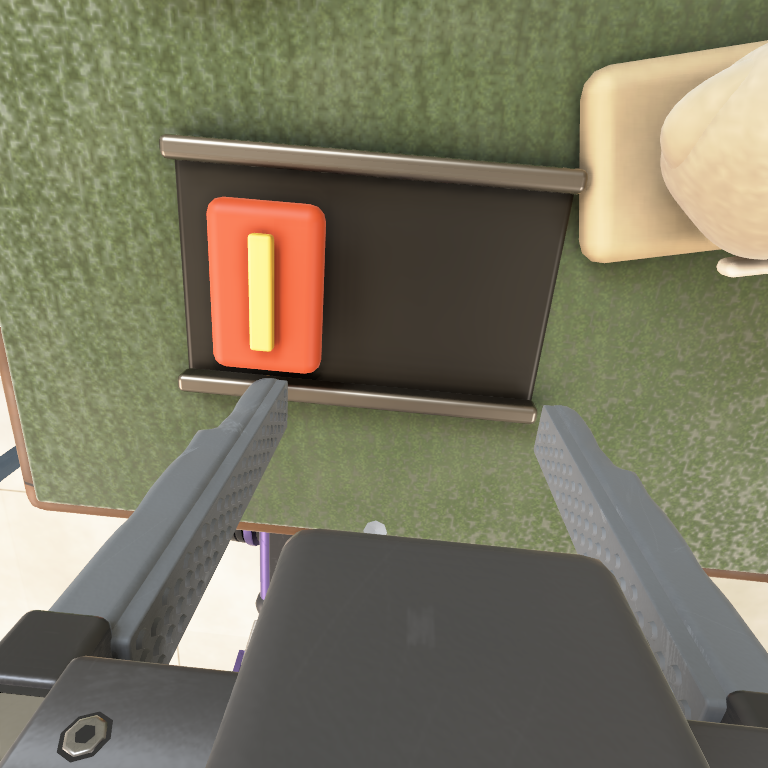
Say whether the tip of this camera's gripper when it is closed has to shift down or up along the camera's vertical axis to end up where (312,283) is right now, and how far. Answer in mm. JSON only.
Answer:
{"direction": "up", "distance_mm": 62}

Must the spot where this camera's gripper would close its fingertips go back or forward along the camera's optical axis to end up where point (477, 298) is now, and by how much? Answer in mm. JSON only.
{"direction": "forward", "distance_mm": 133}

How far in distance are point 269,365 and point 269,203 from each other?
0.084m

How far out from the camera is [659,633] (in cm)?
8.5

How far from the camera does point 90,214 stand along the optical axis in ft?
0.975

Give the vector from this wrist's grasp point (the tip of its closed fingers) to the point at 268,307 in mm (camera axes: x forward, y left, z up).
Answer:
(97, 68, 49)

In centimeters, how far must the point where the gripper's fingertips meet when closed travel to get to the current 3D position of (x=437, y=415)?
15.0

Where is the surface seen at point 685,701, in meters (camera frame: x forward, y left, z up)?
(0.077, -0.044, -0.047)

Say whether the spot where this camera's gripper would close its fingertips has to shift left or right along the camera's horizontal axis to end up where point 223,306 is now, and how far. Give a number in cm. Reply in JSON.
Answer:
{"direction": "left", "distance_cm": 9.3}

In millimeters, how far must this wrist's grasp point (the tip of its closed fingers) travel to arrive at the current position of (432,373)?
155

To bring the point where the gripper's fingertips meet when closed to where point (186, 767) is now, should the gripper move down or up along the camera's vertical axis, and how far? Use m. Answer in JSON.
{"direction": "down", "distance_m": 0.026}

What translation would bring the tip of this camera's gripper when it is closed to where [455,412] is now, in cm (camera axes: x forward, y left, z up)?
(14.4, -3.4, -0.7)

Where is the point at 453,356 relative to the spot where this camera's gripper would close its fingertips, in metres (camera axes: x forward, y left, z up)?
(0.148, -0.033, 0.027)

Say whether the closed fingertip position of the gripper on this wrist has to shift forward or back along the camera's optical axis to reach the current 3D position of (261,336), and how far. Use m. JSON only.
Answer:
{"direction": "forward", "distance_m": 0.103}

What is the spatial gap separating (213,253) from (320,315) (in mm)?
62

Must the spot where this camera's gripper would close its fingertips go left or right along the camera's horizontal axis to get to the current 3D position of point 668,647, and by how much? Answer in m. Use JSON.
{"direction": "right", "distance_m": 0.036}

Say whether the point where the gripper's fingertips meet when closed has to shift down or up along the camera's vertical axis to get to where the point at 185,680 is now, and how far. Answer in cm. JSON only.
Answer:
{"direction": "down", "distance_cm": 2.2}

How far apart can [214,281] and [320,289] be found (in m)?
0.055

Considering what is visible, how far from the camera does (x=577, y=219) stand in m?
0.284

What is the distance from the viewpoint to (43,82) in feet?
0.895
